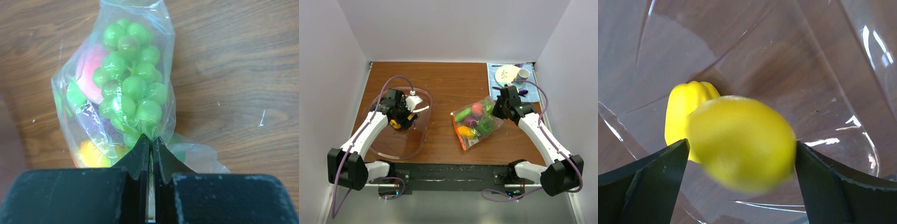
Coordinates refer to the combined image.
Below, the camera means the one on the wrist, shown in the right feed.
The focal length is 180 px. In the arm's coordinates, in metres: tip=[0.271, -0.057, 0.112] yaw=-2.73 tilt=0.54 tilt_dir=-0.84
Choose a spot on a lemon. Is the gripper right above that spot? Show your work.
Lemon: pixel (742, 142)
Spot straight below the gripper: (740, 143)
Gap right in the picture ≈ 0.008 m
Gap up in the picture ≈ 0.014 m
Picture right, in the arm's axes = (cos(yaw), sin(yaw)) = (cos(-2.73), sin(-2.73)) = (-0.916, -0.400)
Picture up, in the arm's axes = (-sin(yaw), cos(yaw)) = (0.400, -0.916)
Move = gap right * picture right + gap up * picture up = 0.008 * (-0.916, -0.400) + 0.014 * (0.400, -0.916) = (-0.002, -0.016) m
Goal = tip + move = (0.271, -0.057) + (-0.002, -0.016) = (0.269, -0.073) m
Length of the move = sqrt((-0.002)^2 + (-0.016)^2) = 0.016 m
Lined up (within 0.02 m)? 0.016 < 0.02, so yes
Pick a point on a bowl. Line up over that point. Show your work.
Bowl: pixel (873, 42)
Spot straight below the gripper: (740, 143)
Gap right in the picture ≈ 0.125 m
Gap up in the picture ≈ 0.081 m
Picture right, in the arm's axes = (cos(yaw), sin(yaw)) = (cos(-2.73), sin(-2.73)) = (-0.916, -0.400)
Picture up, in the arm's axes = (-sin(yaw), cos(yaw)) = (0.400, -0.916)
Move = gap right * picture right + gap up * picture up = 0.125 * (-0.916, -0.400) + 0.081 * (0.400, -0.916) = (-0.082, -0.124) m
Goal = tip + move = (0.271, -0.057) + (-0.082, -0.124) = (0.189, -0.181) m
Length of the move = sqrt((-0.082)^2 + (-0.124)^2) = 0.149 m
Lined up already (within 0.02 m)? 0.149 >= 0.02, so no
